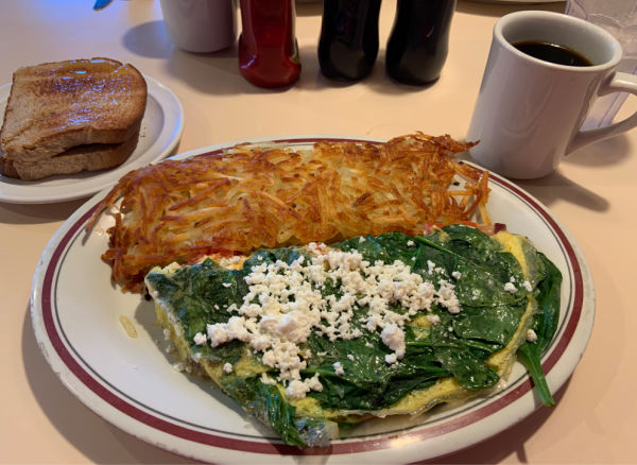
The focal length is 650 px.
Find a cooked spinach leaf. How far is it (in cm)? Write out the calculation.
Pixel: (543, 328)
Edges: (541, 401), (550, 261)
Span in the image = sqrt((550 - 541)^2 + (401 - 261)^2) = 140 px
True span ≈ 7.3 cm
Depth = focal length * true span / span in the image = 650 * 7.3 / 140 = 33.9 cm
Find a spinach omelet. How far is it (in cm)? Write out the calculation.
Pixel: (362, 326)
Edges: (171, 339), (556, 310)
Span in the image = sqrt((556 - 171)^2 + (339 - 310)^2) = 386 px
True span ≈ 19.5 cm
Depth = focal length * true span / span in the image = 650 * 19.5 / 386 = 32.8 cm
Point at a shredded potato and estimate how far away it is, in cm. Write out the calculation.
Pixel: (285, 200)
Edges: (87, 228), (485, 174)
Span in the image = sqrt((485 - 87)^2 + (228 - 174)^2) = 402 px
True span ≈ 24.6 cm
Depth = focal length * true span / span in the image = 650 * 24.6 / 402 = 39.8 cm
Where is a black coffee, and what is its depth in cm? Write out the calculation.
Pixel: (552, 53)
Edges: (513, 44), (591, 63)
Span in the image = sqrt((591 - 513)^2 + (63 - 44)^2) = 80 px
True span ≈ 5.5 cm
Depth = focal length * true span / span in the image = 650 * 5.5 / 80 = 44.7 cm
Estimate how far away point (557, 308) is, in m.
0.343
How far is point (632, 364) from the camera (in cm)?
36.4
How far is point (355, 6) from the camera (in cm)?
51.0
